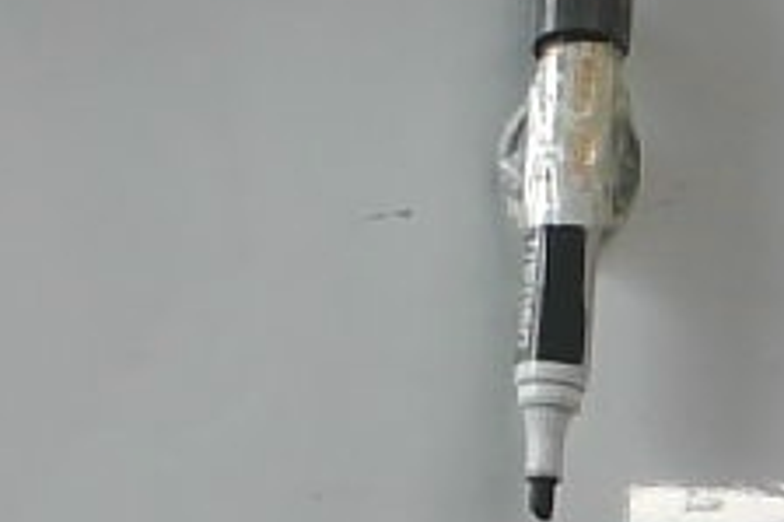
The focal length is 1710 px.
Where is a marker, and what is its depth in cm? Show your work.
Location: (565, 194)
Opposite edges: (502, 187), (638, 187)
Apparent span = 638 − 502 = 136 px
Actual span ≈ 2.9 cm
Depth = focal length × actual span ÷ apparent span = 1710 × 2.9 ÷ 136 = 36.5 cm
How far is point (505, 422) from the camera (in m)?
0.36
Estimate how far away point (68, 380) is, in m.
0.36
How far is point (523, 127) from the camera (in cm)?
36.4
